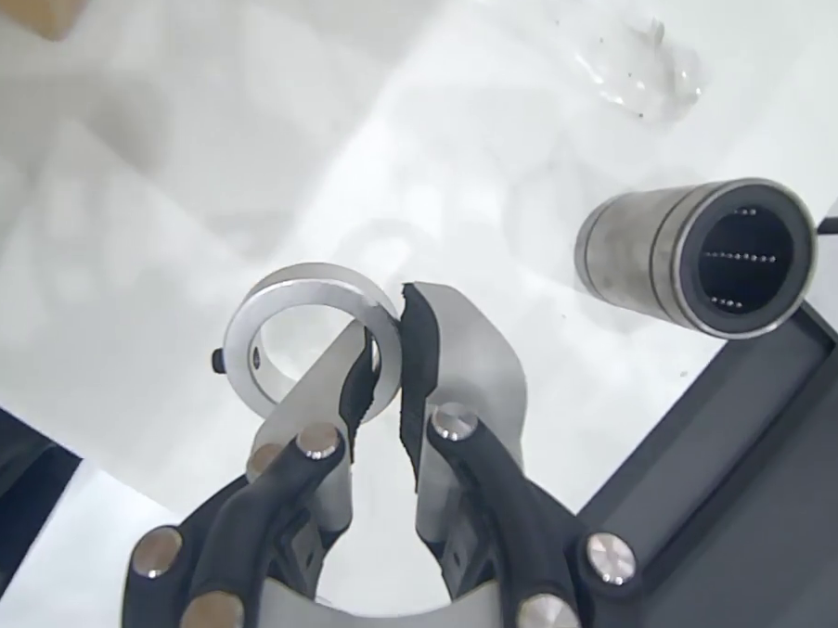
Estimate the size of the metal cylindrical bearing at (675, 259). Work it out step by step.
Real size ≈ 8.3 cm
Opposite edges: (575, 259), (815, 259)
Apparent size = 815 − 575 = 240 px
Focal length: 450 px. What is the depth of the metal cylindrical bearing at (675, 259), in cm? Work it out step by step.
Depth = focal length × real size ÷ apparent size = 450 × 8.3 ÷ 240 = 15.6 cm
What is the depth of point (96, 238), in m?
0.20
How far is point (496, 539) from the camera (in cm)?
6.9
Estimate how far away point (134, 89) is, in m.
0.18
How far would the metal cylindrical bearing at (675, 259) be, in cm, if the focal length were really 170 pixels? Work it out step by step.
Depth = focal length × real size ÷ apparent size = 170 × 8.3 ÷ 240 = 5.9 cm
